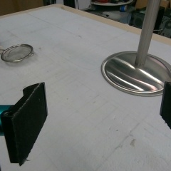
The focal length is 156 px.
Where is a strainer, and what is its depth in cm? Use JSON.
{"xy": [17, 53], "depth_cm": 37.0}
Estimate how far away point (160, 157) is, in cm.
18.3
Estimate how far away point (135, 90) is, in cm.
26.4
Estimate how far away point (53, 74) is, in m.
0.309
